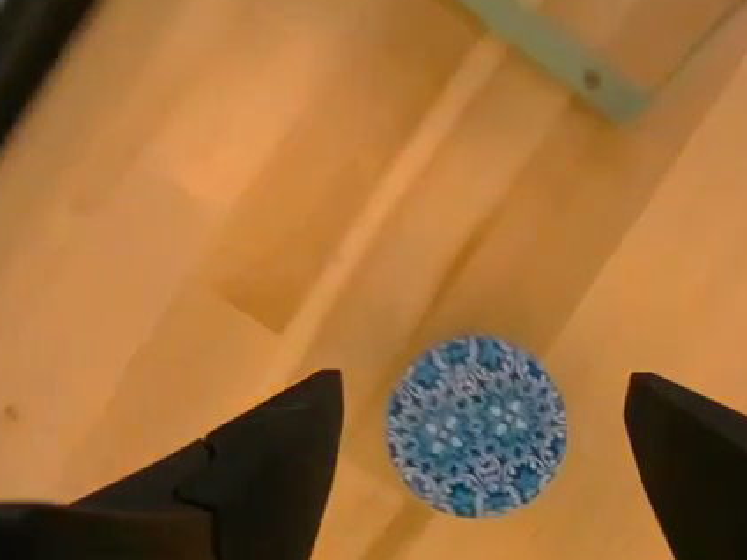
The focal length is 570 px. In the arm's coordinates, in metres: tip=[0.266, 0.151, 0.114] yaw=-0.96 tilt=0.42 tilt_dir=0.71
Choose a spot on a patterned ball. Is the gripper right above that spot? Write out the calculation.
Patterned ball: at (478, 411)
Going straight down, the gripper lands at: (471, 368)
Offset right in the picture ≈ 0.002 m
Offset up in the picture ≈ -0.014 m
Picture right, in the arm's axes = (cos(yaw), sin(yaw)) = (cos(-0.96), sin(-0.96)) = (0.574, -0.819)
Picture up, in the arm's axes = (-sin(yaw), cos(yaw)) = (0.819, 0.574)
Move = offset right × picture right + offset up × picture up = 0.002 × (0.574, -0.819) + (-0.014) × (0.819, 0.574) = (-0.010, -0.010) m
Goal = tip + move = (0.266, 0.151) + (-0.010, -0.010) = (0.256, 0.141) m
Distance to move = √((-0.010)² + (-0.010)²) = 0.014 m
Lined up (within 0.02 m)? 0.014 < 0.02, so yes
